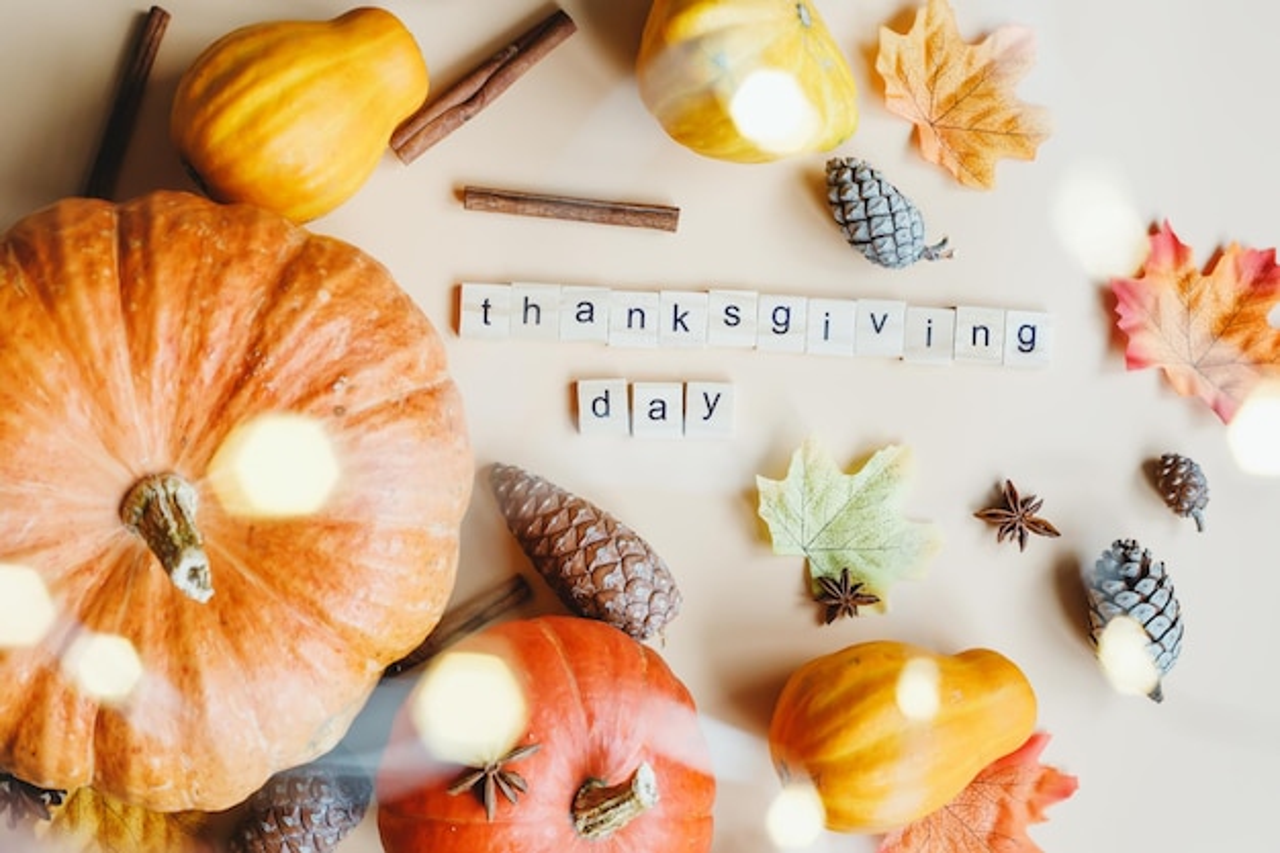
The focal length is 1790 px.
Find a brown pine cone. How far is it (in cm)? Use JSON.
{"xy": [587, 555], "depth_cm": 65.3}
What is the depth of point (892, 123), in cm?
70.1
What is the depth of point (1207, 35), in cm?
72.4
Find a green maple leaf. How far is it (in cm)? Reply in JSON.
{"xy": [847, 518], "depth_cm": 69.6}
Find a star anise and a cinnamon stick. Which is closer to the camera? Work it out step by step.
Star anise: at (495, 780), depth: about 60.0 cm
Cinnamon stick: at (571, 207), depth: about 67.8 cm
Compare the depths: 60.0 < 67.8
Answer: star anise
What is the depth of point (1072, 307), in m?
0.715
